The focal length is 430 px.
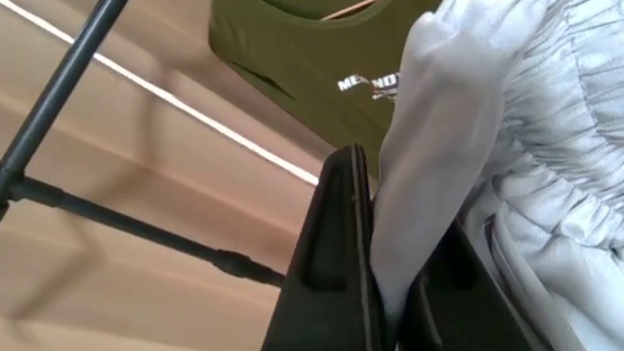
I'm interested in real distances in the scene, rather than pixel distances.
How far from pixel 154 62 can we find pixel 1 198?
25.9 cm

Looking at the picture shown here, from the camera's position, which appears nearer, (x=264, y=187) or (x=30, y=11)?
(x=30, y=11)

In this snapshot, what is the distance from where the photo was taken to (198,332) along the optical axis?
0.838 meters

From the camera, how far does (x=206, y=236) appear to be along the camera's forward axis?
0.794 metres

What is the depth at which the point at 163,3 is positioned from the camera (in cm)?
63.9

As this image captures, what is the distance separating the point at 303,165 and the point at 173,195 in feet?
0.766

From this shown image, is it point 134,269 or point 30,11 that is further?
point 134,269

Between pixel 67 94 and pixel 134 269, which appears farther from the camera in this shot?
pixel 134 269

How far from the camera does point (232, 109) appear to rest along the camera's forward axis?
0.680 m

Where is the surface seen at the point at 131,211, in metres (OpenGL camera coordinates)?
(-0.289, -0.058, -0.704)

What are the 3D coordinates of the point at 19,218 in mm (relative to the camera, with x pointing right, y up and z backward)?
(-425, -62, -643)

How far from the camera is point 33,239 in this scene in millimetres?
663

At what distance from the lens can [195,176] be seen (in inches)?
30.05

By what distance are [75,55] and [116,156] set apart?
291 mm

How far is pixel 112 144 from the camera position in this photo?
2.238ft

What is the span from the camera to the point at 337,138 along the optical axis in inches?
31.02

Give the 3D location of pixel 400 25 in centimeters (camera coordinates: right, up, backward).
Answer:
(10.2, 17.4, -49.3)

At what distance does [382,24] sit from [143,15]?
0.351 m

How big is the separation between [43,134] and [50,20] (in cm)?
19.2

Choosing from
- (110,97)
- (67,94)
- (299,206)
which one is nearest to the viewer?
(67,94)

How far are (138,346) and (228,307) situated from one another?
0.187m

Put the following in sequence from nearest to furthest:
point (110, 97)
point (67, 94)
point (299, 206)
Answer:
point (67, 94) → point (110, 97) → point (299, 206)

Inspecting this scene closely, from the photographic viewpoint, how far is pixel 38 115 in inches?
17.02
